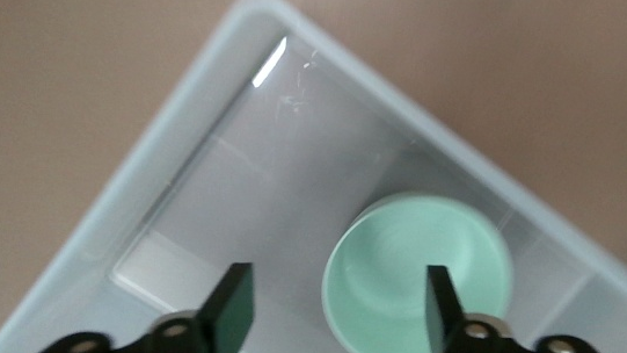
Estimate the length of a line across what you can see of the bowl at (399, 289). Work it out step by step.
True size ≈ 13.3 cm
Edges: (333, 332), (491, 224)
Size in pixels = √((491 - 333)² + (332 - 224)²) = 191 px
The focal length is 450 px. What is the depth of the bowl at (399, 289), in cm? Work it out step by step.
Distance from the camera = focal length · true size / size in pixels = 450 · 13.3 / 191 = 31.3 cm
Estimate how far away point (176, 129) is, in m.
0.309
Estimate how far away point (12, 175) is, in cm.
31.2
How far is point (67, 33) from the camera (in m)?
0.298
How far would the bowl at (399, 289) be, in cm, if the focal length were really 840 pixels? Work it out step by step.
Distance from the camera = focal length · true size / size in pixels = 840 · 13.3 / 191 = 58.5 cm
